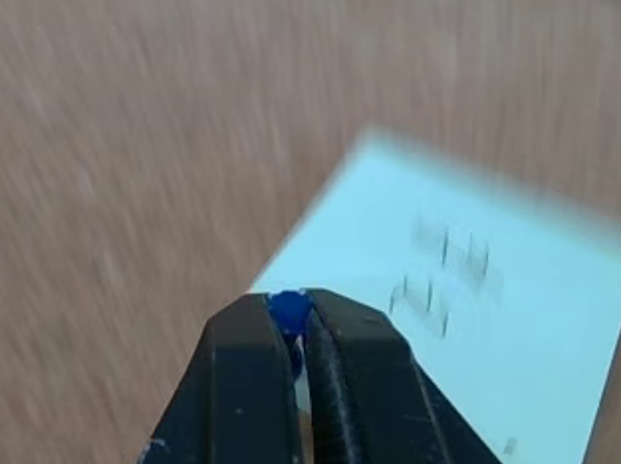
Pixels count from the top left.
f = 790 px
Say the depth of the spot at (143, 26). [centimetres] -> 18.4 cm.
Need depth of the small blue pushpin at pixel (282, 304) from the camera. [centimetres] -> 9.6 cm.
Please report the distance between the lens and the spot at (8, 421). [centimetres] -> 11.3 cm.
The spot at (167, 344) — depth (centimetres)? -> 12.6 cm.
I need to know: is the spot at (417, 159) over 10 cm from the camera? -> Yes.
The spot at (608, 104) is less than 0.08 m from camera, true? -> No.
